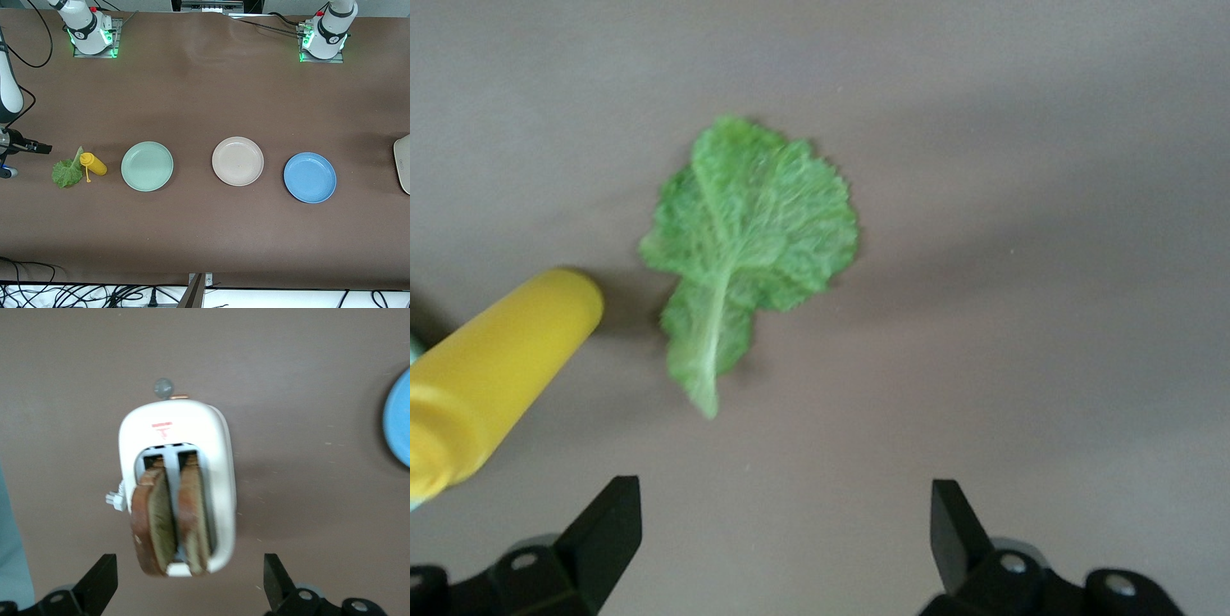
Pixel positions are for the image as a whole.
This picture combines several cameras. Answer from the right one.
Laterally, the lettuce leaf at [745, 252] lies away from the gripper tips by 3.2 centimetres left.
In the camera picture, the vertical way to aim at the lettuce leaf at [745, 252] is up.
The remaining forward travel before the fingers are even with the mustard bottle at [494, 371] is 5.1 centimetres.
Before approaching the mustard bottle at [494, 371], the arm must first move 13.0 centimetres left and 2.8 centimetres up.
